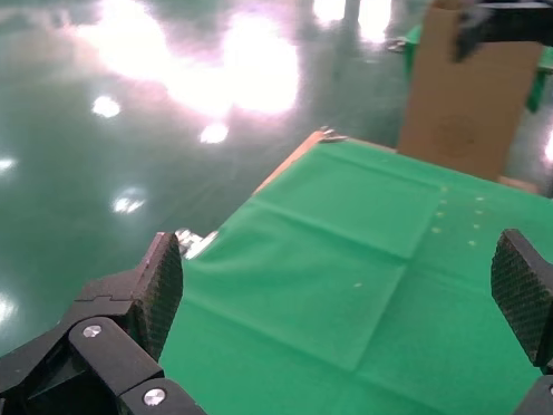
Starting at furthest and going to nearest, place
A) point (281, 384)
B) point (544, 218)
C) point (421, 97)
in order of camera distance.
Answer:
point (421, 97) > point (544, 218) > point (281, 384)

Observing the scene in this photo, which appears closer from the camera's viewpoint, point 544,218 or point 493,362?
point 493,362

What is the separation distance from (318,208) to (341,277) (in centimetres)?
18.9

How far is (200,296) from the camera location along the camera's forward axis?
2.450 feet

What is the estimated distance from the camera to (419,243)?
88.7 cm

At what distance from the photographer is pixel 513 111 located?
1.636 metres

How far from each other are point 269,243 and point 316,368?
264mm

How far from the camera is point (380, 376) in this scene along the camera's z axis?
2.128 ft

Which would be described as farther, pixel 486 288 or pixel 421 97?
pixel 421 97

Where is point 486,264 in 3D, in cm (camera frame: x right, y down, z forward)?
(38.2, 10.4, 85.5)

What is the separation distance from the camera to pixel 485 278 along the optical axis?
82.6 centimetres

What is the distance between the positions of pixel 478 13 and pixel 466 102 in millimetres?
1512

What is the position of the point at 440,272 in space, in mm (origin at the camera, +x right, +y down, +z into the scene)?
(287, 114, 827)

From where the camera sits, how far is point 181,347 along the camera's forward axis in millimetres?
664

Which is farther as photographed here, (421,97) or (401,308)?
(421,97)

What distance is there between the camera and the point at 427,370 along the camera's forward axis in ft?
2.175

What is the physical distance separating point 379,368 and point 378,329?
69 millimetres

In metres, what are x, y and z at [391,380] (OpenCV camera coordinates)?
(0.158, 0.237, 0.645)

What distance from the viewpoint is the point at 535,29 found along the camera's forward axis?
0.329 metres

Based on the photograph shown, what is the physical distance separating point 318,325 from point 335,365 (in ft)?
0.240

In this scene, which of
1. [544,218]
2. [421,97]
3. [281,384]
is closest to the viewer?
[281,384]

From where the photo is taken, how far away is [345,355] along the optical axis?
2.211 ft

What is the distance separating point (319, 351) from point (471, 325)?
0.825ft
